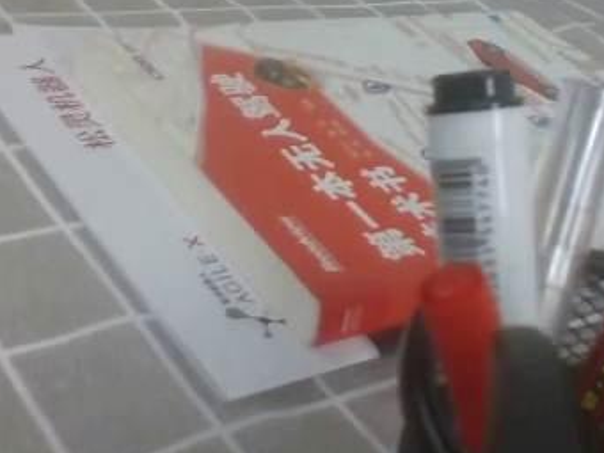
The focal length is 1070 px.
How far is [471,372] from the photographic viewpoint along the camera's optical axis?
0.134 meters

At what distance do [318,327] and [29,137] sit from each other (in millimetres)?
134

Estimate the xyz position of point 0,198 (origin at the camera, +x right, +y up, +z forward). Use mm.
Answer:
(-95, 9, 343)

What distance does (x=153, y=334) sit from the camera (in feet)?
1.001

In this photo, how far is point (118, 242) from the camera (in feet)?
1.101

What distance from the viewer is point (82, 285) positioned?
317mm

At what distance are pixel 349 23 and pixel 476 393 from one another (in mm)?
361

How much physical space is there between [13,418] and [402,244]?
13.1 cm

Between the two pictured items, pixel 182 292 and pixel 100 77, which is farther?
pixel 100 77

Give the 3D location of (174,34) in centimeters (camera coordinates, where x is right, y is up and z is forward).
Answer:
(-5.0, 7.6, 42.6)

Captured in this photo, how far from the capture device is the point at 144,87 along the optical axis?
38.3cm

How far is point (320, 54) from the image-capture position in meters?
0.445

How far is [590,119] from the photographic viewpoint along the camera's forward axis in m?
0.183

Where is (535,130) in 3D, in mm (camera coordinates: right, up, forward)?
(95, 39, 436)

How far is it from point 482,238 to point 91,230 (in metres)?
0.201

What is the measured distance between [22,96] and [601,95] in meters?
0.265

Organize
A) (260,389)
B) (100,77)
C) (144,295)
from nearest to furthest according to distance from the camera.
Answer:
1. (260,389)
2. (144,295)
3. (100,77)

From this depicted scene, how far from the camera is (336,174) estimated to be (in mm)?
365

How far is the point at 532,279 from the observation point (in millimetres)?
166

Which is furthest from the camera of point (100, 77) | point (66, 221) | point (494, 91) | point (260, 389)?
point (100, 77)

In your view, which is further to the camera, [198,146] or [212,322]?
[198,146]

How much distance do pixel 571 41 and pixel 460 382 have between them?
0.474m

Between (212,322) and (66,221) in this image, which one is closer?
(212,322)
